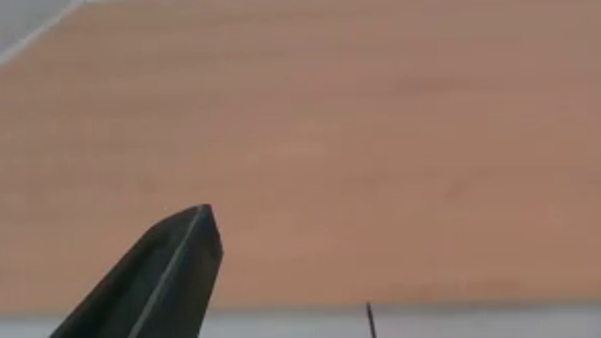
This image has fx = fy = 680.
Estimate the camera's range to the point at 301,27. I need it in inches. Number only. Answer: 30.6
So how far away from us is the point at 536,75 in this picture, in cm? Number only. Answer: 58.9
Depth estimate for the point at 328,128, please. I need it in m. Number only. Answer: 0.553
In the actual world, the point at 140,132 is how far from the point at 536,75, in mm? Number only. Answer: 346
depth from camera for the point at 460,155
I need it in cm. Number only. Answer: 48.4
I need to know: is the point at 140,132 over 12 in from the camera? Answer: yes
